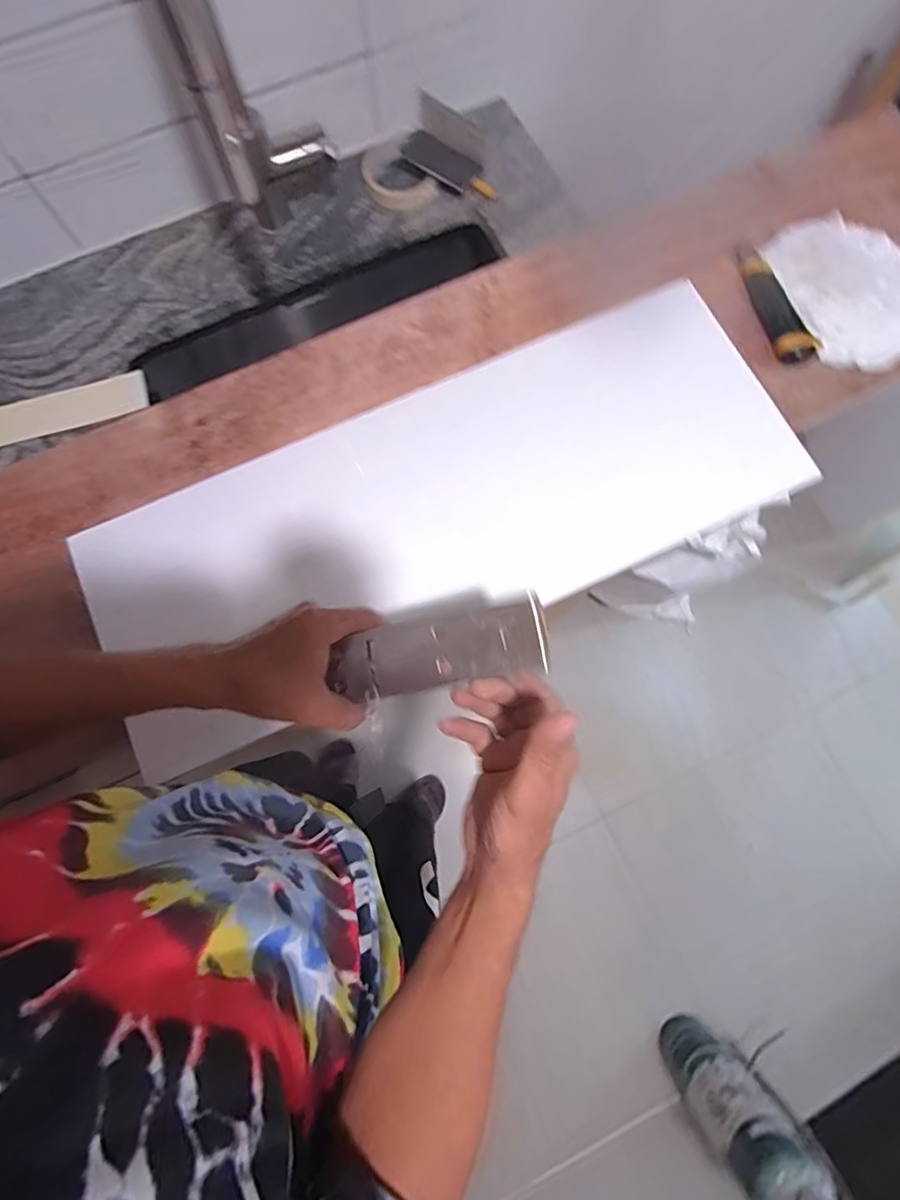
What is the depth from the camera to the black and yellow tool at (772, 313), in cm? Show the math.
Edge pixels: (736, 250), (806, 362)
Actual size across the line of sight: about 14.9 cm
Apparent size = sqrt((806 - 736)^2 + (362 - 250)^2) = 132 px
Focal length: about 530 px
Distance = focal length * actual size / apparent size = 530 * 14.9 / 132 = 59.8 cm
